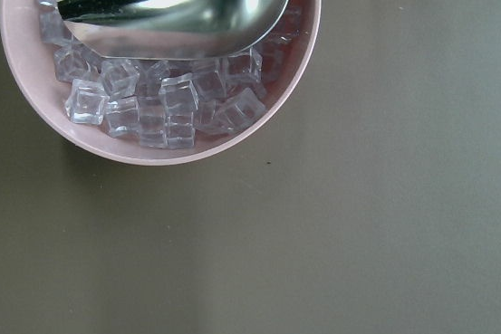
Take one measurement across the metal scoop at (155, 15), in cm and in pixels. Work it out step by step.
Actual size ~ 14.5 cm
Edge pixels: (61, 15), (281, 15)
Size in pixels = 281 - 61 = 220 px
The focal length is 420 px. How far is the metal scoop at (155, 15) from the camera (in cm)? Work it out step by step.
Depth = focal length * actual size / size in pixels = 420 * 14.5 / 220 = 27.7 cm
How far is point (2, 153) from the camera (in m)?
0.37
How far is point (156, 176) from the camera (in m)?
0.36
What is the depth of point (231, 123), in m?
0.29
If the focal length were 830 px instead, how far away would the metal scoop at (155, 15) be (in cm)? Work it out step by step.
Depth = focal length * actual size / size in pixels = 830 * 14.5 / 220 = 54.7 cm
